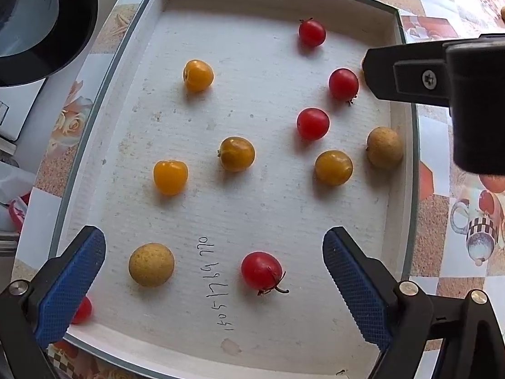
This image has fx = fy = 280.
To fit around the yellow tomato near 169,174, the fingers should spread 20 mm.
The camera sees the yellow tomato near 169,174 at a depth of 165 mm.
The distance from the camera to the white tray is 142 mm.
